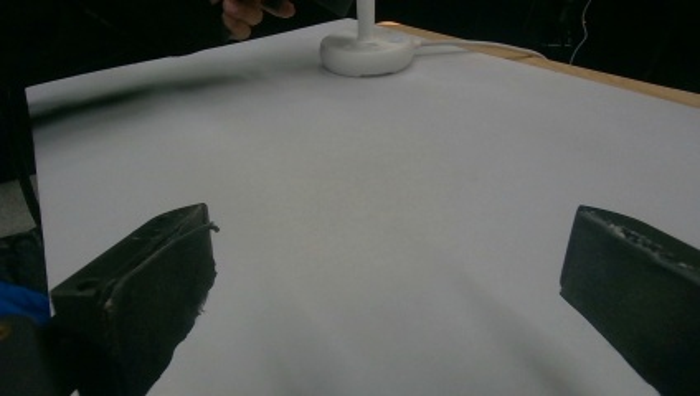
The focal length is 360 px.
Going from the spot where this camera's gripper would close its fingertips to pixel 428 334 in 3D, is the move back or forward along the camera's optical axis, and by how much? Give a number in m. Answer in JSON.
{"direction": "forward", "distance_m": 0.051}

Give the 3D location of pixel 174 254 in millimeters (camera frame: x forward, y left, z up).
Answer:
(72, 35, -12)

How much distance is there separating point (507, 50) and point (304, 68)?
0.932ft

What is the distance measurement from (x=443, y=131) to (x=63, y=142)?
347 mm

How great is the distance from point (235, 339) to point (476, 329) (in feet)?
0.366

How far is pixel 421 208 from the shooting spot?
0.234 m

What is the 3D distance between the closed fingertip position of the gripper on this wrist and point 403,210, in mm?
123

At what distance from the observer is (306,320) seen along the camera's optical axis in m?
0.172

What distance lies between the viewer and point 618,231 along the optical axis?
0.077 metres

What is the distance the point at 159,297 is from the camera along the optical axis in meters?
0.068

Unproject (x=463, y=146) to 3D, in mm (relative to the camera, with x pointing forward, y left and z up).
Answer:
(293, -93, 42)

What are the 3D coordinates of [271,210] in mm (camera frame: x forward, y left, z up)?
(238, 52, -8)

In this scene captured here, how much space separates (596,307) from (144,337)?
95 millimetres

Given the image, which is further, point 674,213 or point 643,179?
point 643,179

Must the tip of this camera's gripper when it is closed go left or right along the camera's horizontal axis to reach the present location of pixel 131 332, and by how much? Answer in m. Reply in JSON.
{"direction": "left", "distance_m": 0.046}

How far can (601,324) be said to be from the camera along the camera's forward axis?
0.081m

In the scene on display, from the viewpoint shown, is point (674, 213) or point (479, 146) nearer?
point (674, 213)

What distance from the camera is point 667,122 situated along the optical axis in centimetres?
30.6

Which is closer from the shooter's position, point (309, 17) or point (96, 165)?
point (96, 165)

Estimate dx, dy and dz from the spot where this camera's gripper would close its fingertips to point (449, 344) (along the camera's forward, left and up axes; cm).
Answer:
(4.7, -3.6, -5.9)

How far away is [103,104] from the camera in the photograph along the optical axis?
39.2 centimetres

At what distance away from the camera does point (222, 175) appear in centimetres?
27.4

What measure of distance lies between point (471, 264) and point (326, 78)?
0.305 m

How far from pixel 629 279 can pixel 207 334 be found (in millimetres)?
164

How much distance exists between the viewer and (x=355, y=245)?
0.211 metres

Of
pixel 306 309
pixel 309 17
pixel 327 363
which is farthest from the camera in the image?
pixel 309 17

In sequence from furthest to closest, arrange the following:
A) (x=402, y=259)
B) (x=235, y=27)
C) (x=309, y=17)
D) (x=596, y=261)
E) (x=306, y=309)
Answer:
(x=309, y=17)
(x=235, y=27)
(x=402, y=259)
(x=306, y=309)
(x=596, y=261)
